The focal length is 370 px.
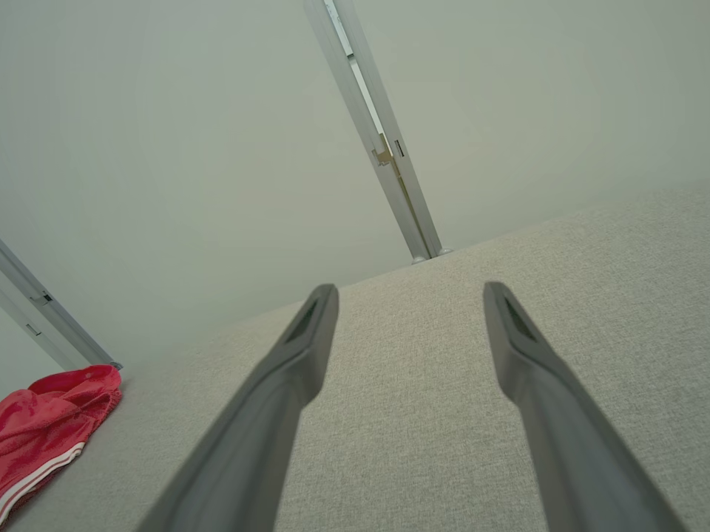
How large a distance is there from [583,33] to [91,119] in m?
0.977

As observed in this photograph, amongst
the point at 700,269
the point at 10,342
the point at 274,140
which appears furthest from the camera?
the point at 10,342

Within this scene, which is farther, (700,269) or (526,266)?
(526,266)

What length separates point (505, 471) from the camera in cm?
22.1

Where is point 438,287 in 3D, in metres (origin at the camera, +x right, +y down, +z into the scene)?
(0.103, 0.026, 0.435)

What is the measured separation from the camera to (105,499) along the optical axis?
38.2 cm

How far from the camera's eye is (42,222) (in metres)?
0.958

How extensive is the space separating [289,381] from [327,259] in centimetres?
79.7

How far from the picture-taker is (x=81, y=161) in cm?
86.4

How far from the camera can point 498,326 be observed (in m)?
0.088

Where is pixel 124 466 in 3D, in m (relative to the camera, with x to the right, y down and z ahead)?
(-0.245, 0.215, 0.411)

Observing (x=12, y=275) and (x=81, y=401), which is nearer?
(x=81, y=401)

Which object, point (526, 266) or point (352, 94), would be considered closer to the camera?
point (526, 266)

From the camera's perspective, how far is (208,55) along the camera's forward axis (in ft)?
2.343

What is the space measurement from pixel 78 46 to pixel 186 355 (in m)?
0.649

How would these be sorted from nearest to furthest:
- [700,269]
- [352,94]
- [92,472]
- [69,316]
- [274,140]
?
[700,269], [92,472], [352,94], [274,140], [69,316]

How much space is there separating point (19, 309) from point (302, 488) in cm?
102.6

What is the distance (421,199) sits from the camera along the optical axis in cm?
77.1

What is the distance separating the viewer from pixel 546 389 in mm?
70

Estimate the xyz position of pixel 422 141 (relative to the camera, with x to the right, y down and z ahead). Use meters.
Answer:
(0.137, -0.249, 0.715)

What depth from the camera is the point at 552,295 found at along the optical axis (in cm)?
32.7

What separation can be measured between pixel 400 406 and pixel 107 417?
1.503ft

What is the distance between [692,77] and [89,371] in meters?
1.132
